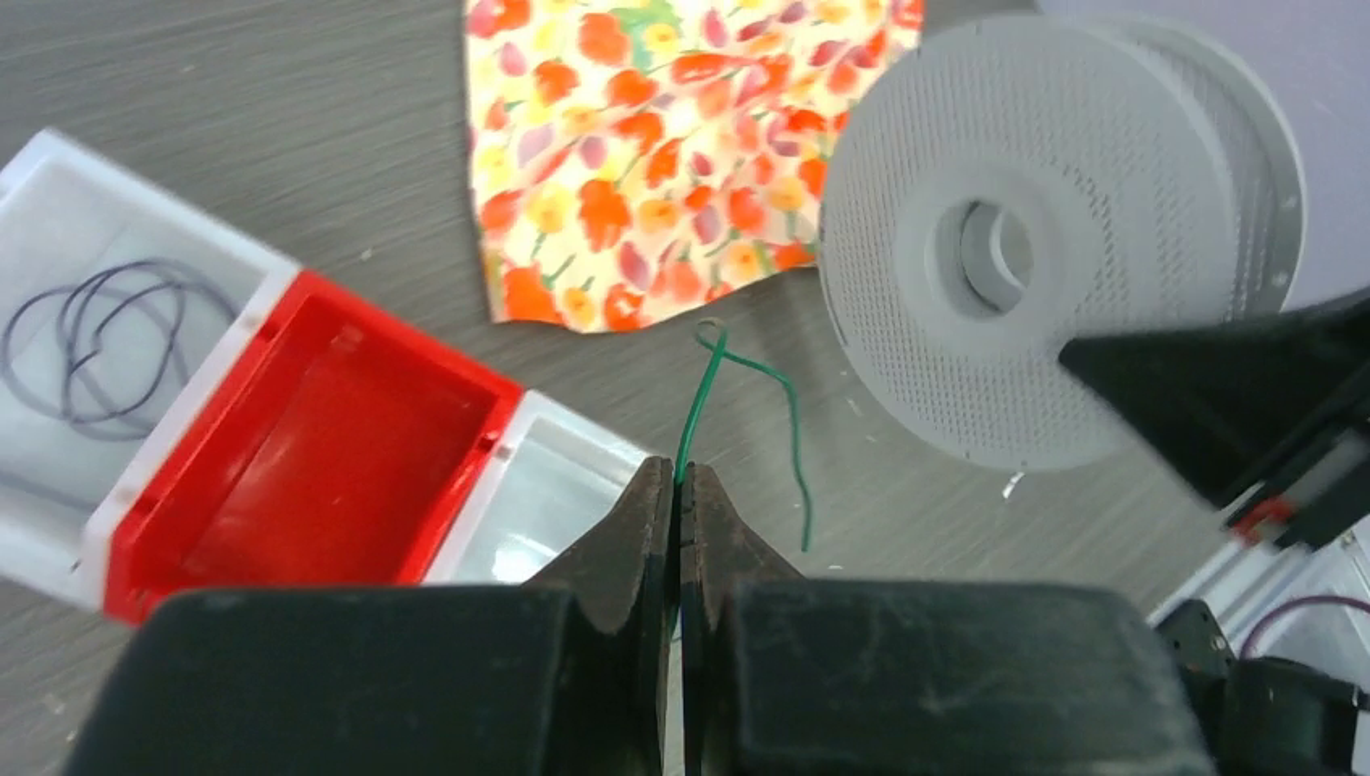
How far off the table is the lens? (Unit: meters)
The lens's height over the table is 0.438 m.
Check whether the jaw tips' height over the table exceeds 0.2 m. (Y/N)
Y
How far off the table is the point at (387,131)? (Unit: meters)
The point at (387,131) is 0.000 m above the table.
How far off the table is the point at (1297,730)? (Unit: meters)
Relative to the table, the height of the point at (1297,730) is 0.135 m.
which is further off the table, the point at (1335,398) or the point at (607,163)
Of the point at (1335,398) and the point at (607,163), the point at (1335,398) is higher.
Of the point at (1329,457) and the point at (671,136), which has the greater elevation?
Of the point at (1329,457) and the point at (671,136), the point at (1329,457) is higher.
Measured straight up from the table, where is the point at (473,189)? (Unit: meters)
Measured up from the table, the point at (473,189) is at 0.017 m.
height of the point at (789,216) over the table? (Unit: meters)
Relative to the table, the height of the point at (789,216) is 0.026 m.
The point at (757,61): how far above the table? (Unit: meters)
The point at (757,61) is 0.048 m above the table.
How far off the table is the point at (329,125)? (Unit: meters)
Relative to the table, the height of the point at (329,125) is 0.000 m.
